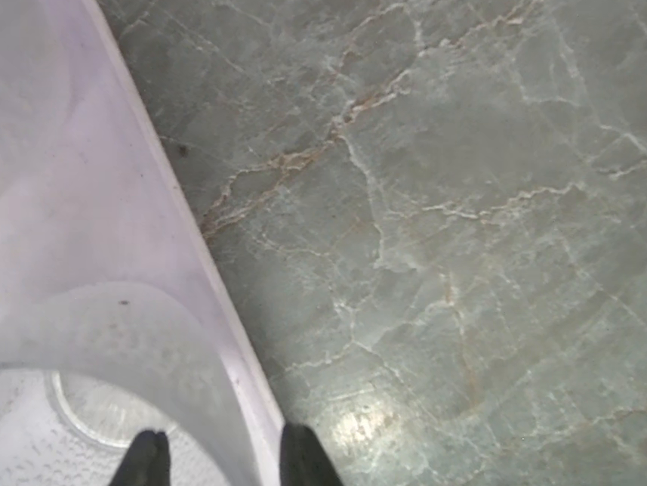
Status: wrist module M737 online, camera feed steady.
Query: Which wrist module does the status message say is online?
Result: The status message says wrist module M737 is online.
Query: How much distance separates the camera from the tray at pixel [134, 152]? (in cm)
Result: 13.9
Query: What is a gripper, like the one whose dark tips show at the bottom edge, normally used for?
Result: It is used for grasping and holding objects.
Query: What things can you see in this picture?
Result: Clear round container, pale purple flat object, veined stone-look surface, dark gripper tips
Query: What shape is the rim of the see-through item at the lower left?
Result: Round, curved like a circle
